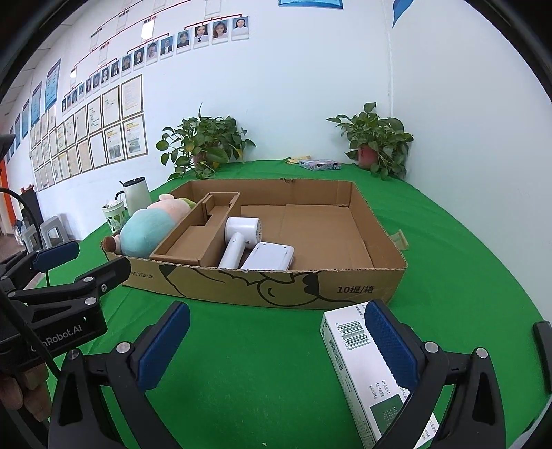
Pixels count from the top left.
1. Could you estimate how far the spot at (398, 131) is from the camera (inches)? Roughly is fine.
38 inches
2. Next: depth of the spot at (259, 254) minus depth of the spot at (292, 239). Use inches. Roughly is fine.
-5 inches
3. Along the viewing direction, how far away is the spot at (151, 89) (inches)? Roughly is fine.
48 inches
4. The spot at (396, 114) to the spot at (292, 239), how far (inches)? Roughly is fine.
47 inches
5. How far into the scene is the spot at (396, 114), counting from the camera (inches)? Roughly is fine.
40 inches
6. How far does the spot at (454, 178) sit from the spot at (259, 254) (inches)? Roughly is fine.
32 inches
